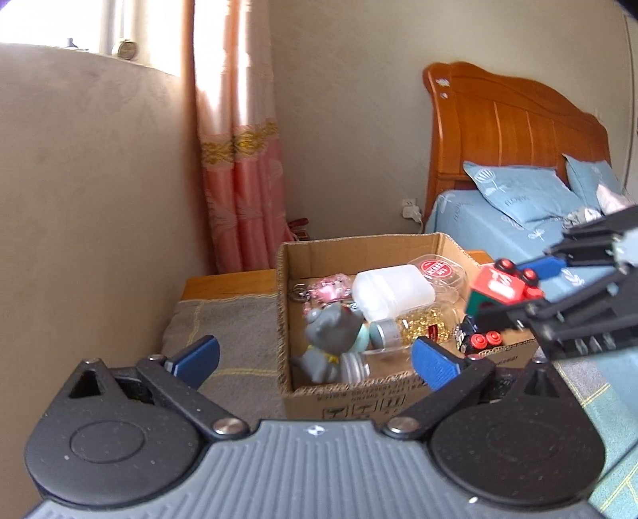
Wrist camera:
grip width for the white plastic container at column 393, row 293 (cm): 9.7
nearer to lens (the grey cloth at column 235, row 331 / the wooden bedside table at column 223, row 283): grey cloth
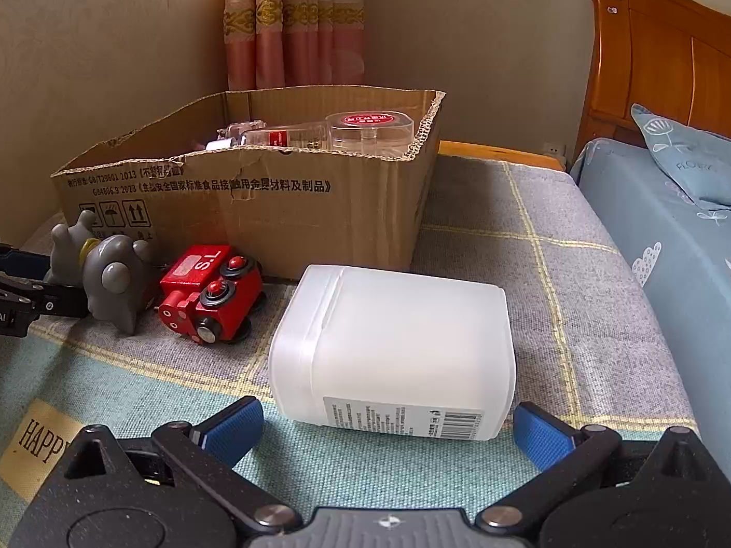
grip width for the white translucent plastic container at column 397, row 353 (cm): 8.3
